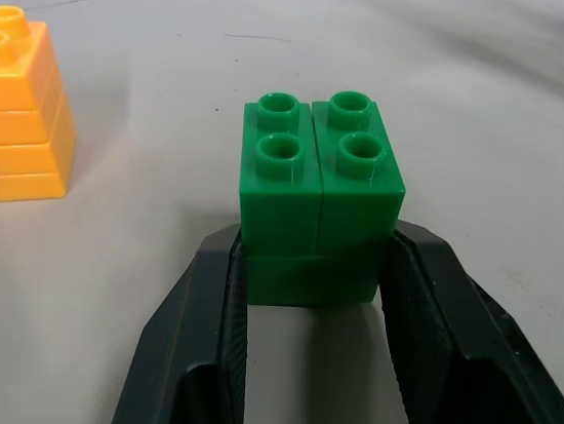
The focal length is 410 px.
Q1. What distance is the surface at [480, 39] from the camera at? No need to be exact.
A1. 230 mm

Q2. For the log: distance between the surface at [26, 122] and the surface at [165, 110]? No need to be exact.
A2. 65 mm

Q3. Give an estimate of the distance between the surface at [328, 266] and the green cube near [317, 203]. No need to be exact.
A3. 20 mm

